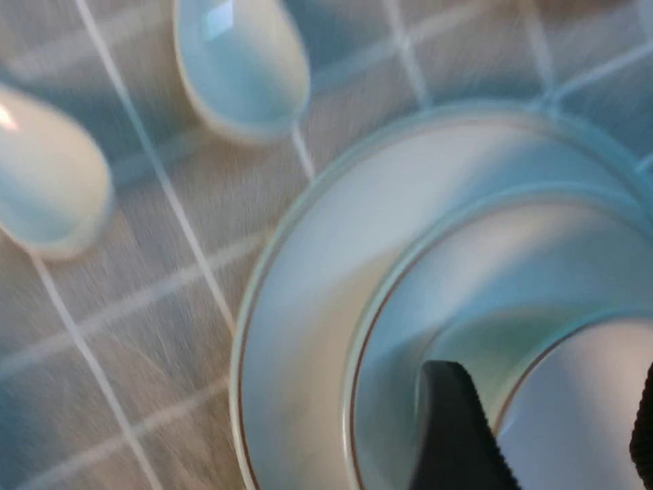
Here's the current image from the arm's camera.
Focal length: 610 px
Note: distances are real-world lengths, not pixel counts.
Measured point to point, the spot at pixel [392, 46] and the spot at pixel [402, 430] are 131 mm apart.
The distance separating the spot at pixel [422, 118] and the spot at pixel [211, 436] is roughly 137 mm.
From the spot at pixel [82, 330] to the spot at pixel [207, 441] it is 59 mm.
